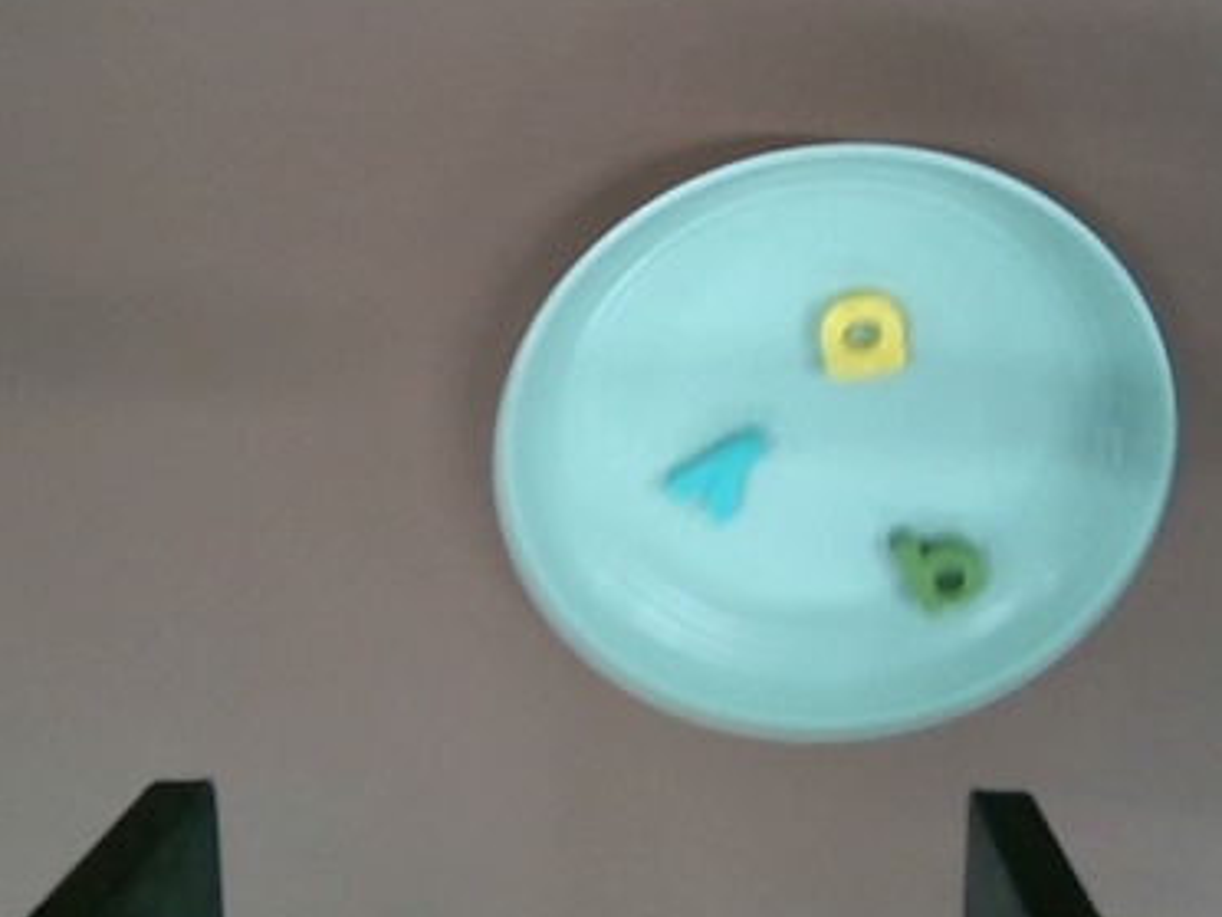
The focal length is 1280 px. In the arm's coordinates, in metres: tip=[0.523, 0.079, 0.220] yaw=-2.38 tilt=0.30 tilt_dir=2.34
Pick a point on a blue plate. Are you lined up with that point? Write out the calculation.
Blue plate: pixel (793, 530)
Where the gripper would land: (638, 260)
Gap right in the picture: about 0.047 m
Gap up in the picture: about -0.096 m
Picture right, in the arm's axes = (cos(yaw), sin(yaw)) = (cos(-2.38), sin(-2.38)) = (-0.724, -0.690)
Picture up, in the arm's axes = (-sin(yaw), cos(yaw)) = (0.690, -0.724)
Move = gap right * picture right + gap up * picture up = 0.047 * (-0.724, -0.690) + (-0.096) * (0.690, -0.724) = (-0.100, 0.037) m
New position = tip + move = (0.523, 0.079) + (-0.100, 0.037) = (0.423, 0.116) m
Length of the move = sqrt((-0.100)^2 + 0.037^2) = 0.107 m
Lined up (within 0.02 m)? 0.107 >= 0.02, so no
